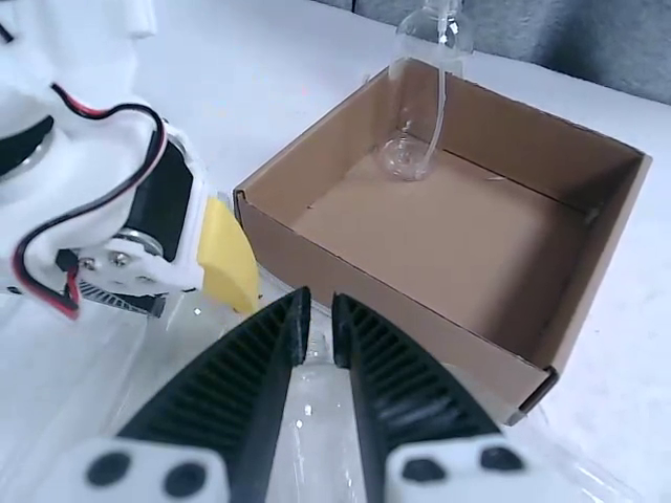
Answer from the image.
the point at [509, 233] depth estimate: 30.0 cm
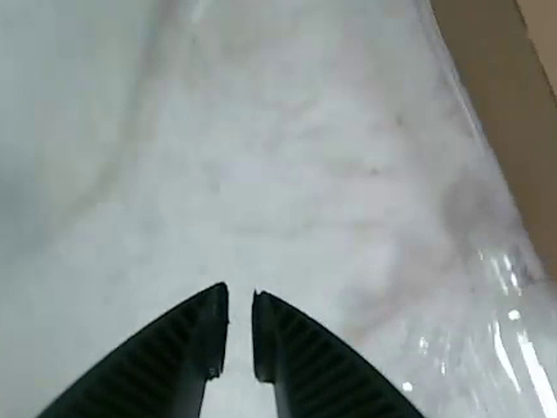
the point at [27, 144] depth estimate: 19.3 cm
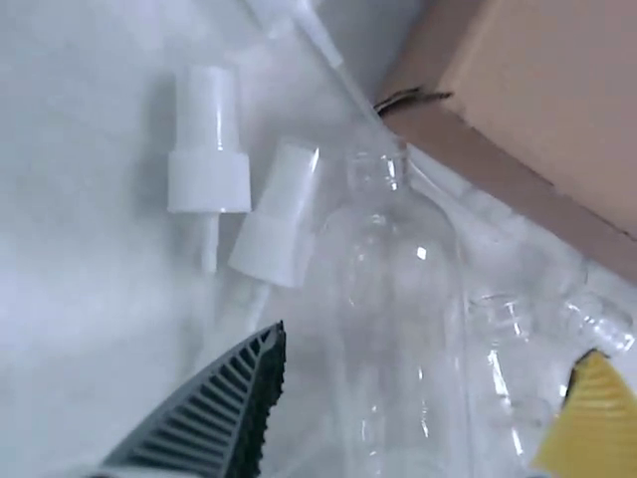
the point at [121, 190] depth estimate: 12.8 cm
